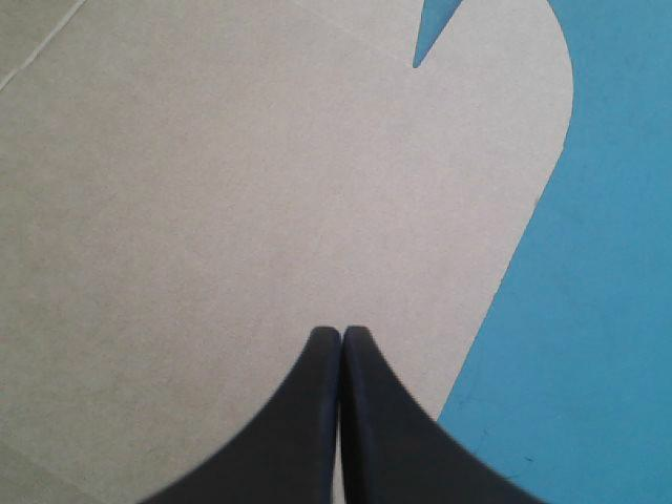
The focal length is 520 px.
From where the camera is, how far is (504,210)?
294 mm

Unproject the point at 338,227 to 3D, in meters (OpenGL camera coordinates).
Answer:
(0.002, 0.000, -0.281)

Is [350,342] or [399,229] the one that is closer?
[350,342]

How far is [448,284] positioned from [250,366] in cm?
11.2

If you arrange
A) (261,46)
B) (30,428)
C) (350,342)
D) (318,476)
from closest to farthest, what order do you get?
(318,476)
(350,342)
(30,428)
(261,46)

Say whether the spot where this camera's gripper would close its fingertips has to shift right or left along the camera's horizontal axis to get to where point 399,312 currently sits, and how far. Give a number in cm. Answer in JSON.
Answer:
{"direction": "right", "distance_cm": 3.3}

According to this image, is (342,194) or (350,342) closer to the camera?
(350,342)

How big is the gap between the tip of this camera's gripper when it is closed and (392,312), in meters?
0.15

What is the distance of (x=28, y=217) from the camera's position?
263mm

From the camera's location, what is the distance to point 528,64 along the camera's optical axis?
1.051 ft

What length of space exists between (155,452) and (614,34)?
35.9cm

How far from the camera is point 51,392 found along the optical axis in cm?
24.4

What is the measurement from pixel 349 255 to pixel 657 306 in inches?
6.88

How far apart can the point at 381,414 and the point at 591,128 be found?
0.29 metres

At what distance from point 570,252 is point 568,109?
0.09 meters

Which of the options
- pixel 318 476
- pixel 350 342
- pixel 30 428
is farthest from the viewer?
pixel 30 428

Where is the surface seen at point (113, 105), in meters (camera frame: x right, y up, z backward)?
(-0.120, 0.066, -0.283)

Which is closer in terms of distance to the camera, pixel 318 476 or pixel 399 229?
pixel 318 476

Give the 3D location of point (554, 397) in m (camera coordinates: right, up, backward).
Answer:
(0.114, -0.088, -0.272)

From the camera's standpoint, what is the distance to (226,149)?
0.28 metres

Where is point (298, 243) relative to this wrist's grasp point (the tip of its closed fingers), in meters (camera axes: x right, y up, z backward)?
(-0.021, 0.024, -0.154)

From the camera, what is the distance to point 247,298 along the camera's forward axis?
265mm

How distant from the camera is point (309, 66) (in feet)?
1.00

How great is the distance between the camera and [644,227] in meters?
0.30

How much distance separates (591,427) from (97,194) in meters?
0.28

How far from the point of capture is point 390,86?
306 mm

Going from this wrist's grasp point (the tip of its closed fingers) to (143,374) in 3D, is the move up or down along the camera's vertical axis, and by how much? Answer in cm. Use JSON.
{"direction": "down", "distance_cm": 3.8}
